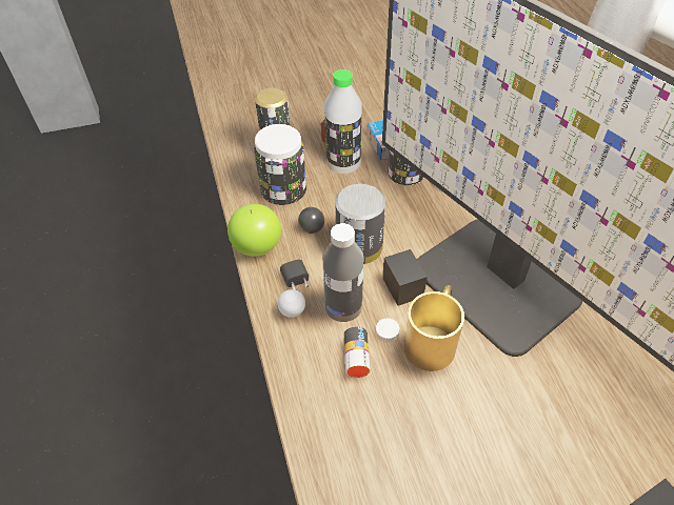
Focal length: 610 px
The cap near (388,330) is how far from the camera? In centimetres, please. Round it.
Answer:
Measured from the camera, the cap near (388,330) is 86 cm away.
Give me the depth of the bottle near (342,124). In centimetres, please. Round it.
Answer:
In camera coordinates, the bottle near (342,124) has a depth of 101 cm.
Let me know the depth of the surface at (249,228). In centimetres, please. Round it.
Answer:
The distance from the camera to the surface at (249,228) is 92 cm.
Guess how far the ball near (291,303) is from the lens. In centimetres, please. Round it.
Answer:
The z-distance from the camera to the ball near (291,303) is 87 cm.
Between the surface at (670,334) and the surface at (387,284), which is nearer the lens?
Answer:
Of the surface at (387,284) and the surface at (670,334), the lower depth value goes to the surface at (670,334).
